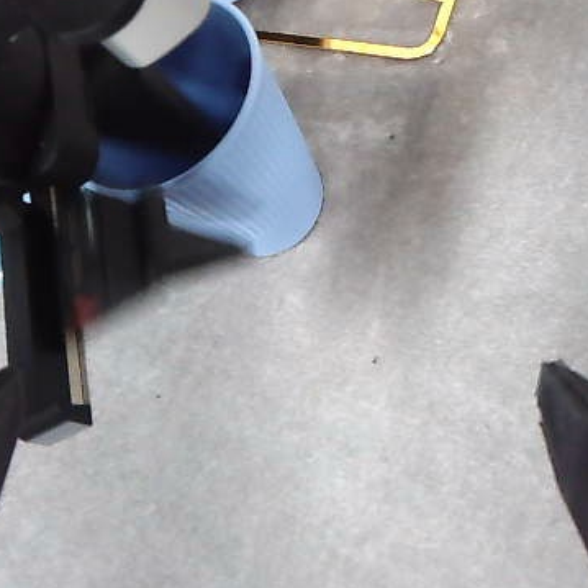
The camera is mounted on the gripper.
Robot, how far are your fingertips from the cup at (251, 166)? Round it. Answer: 15cm
